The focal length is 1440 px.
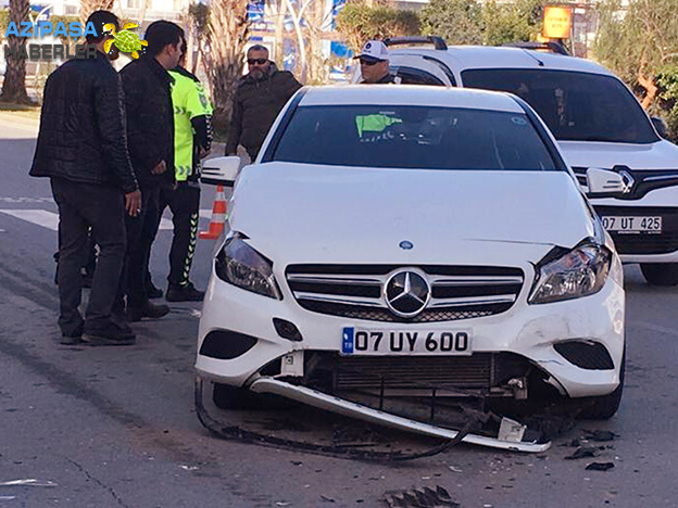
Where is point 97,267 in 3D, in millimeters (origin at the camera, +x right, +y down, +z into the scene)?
(-1376, 77, 8213)

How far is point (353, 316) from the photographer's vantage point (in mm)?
5808

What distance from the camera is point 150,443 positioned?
6.04 meters

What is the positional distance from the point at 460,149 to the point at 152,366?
202 centimetres

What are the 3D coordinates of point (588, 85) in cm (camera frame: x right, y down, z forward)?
(211, -143, 1214)

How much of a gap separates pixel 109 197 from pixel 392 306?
276 cm

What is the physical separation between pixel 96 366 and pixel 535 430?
2.61 m

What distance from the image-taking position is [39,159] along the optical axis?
26.3 ft

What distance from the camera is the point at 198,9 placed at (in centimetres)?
6290

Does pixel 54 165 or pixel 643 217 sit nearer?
pixel 54 165

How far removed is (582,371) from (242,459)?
1470 millimetres

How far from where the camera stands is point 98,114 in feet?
25.8

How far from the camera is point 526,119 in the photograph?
7.55 m

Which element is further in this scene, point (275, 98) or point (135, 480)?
point (275, 98)

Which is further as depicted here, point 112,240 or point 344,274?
point 112,240

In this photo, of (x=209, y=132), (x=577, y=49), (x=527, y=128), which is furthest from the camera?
(x=577, y=49)

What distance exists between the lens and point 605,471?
5.72 meters

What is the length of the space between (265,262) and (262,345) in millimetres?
347

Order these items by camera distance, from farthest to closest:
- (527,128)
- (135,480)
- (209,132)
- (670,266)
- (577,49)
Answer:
(577,49)
(670,266)
(209,132)
(527,128)
(135,480)

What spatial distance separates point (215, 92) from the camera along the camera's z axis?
3183cm

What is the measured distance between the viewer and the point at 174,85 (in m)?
9.33

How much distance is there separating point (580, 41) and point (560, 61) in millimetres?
48094

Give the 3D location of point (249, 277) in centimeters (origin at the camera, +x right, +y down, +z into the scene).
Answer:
(-37, 10, 598)
